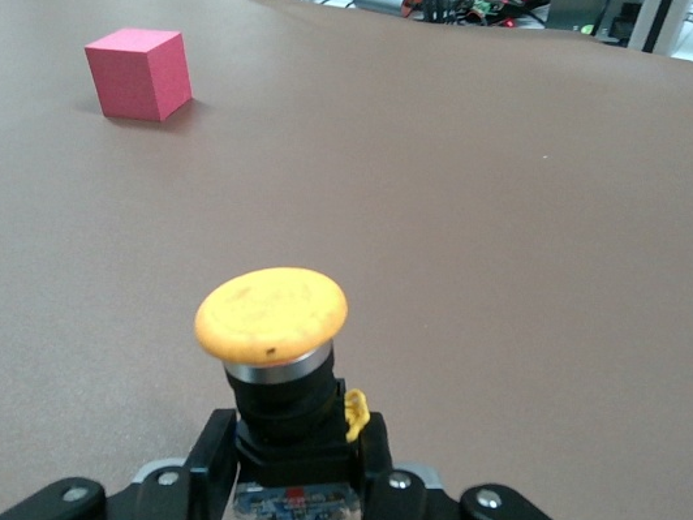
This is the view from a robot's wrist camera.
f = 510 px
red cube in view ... 1
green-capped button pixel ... not in view
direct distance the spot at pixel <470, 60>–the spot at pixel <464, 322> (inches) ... 16.1
